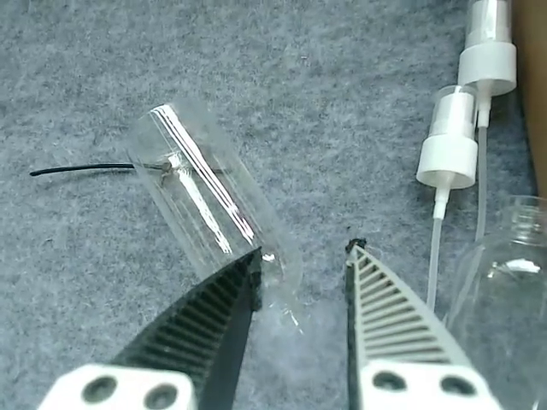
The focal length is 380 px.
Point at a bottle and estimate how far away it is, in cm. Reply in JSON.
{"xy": [219, 215], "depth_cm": 18.8}
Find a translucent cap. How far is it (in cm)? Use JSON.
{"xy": [489, 19], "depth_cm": 16.3}
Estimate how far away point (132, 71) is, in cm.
21.5
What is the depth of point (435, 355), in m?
0.083
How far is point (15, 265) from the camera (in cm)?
20.5
